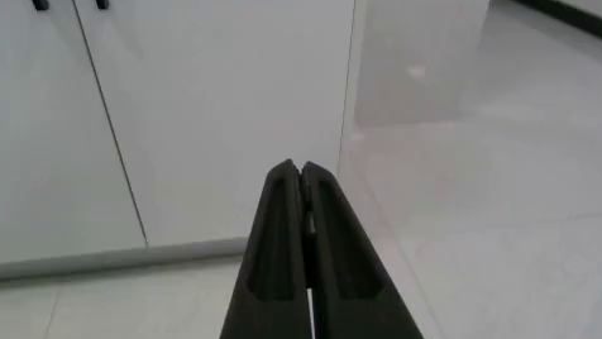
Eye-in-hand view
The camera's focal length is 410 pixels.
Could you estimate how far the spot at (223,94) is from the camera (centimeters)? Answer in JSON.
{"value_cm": 66.6}
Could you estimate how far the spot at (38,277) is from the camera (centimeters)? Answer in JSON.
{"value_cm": 81.7}
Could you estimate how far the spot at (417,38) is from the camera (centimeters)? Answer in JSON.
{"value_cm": 129.2}
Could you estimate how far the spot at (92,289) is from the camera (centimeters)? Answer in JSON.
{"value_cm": 80.4}
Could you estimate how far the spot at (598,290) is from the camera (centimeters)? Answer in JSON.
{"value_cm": 82.3}
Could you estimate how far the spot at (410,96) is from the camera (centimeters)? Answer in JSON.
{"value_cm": 141.3}
